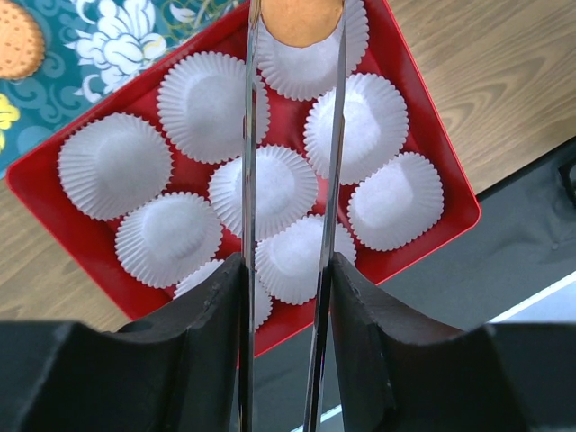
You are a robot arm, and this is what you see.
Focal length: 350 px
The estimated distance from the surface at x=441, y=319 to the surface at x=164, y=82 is 31.5 cm.
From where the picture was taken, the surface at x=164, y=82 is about 22.9 cm away.
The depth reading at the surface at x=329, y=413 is 35.8 cm.
